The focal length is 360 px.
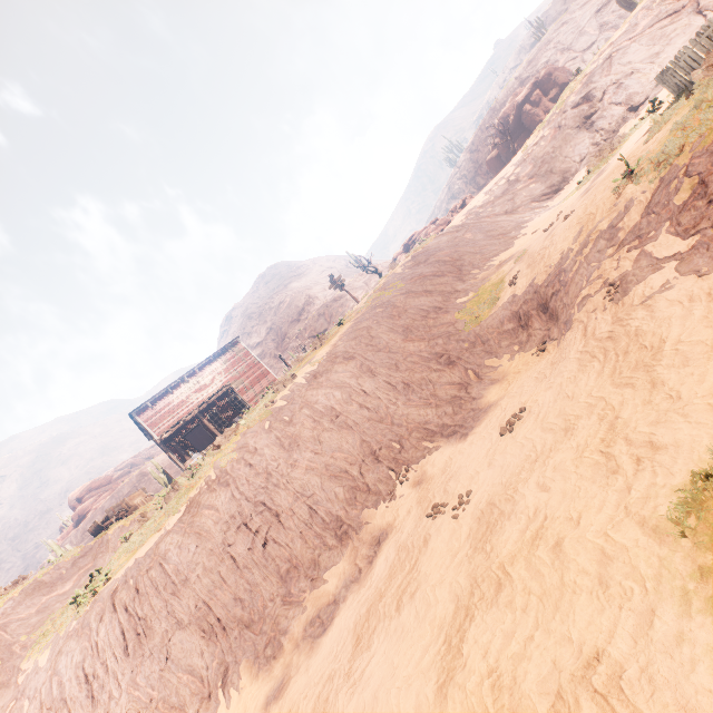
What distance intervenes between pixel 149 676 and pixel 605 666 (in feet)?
37.5

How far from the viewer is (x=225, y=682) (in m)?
8.70

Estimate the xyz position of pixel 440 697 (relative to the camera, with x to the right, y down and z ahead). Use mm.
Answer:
(900, 3655, 3816)

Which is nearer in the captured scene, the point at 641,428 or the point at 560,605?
the point at 560,605

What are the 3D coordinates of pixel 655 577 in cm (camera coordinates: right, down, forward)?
(250, 185, 298)

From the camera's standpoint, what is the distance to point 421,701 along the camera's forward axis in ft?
13.1

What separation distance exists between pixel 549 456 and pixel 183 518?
37.5 ft

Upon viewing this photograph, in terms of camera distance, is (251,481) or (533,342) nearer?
(533,342)

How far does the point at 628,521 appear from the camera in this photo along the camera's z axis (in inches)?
141

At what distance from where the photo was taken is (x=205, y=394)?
95.5 ft

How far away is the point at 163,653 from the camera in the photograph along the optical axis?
9484 millimetres

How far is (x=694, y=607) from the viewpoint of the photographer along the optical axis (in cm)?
259

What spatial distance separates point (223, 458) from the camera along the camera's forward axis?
13602 mm

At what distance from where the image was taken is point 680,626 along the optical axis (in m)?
2.59

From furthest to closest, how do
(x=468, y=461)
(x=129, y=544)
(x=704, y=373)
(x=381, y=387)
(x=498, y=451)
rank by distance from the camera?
(x=129, y=544) → (x=381, y=387) → (x=468, y=461) → (x=498, y=451) → (x=704, y=373)

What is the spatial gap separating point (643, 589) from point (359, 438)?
9.46m

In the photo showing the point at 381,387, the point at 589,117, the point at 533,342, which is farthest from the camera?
the point at 589,117

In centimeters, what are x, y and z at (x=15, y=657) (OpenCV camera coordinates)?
(-1188, 1048, 1240)

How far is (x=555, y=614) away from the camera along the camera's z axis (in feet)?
11.4

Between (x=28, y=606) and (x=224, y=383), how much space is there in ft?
56.7

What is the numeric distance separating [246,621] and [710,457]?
10.8 meters

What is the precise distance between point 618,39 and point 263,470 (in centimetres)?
3533

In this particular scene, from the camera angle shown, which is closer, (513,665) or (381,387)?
(513,665)
